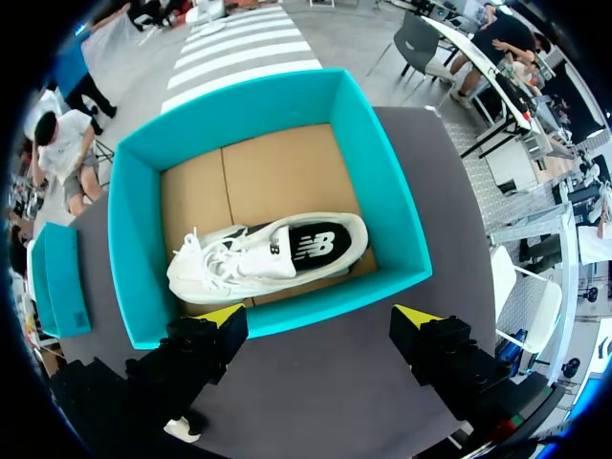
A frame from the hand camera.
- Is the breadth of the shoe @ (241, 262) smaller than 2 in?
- No.
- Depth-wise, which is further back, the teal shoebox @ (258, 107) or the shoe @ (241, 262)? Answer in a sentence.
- The teal shoebox is deeper.
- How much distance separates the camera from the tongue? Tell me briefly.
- Depth: 8.0 in.
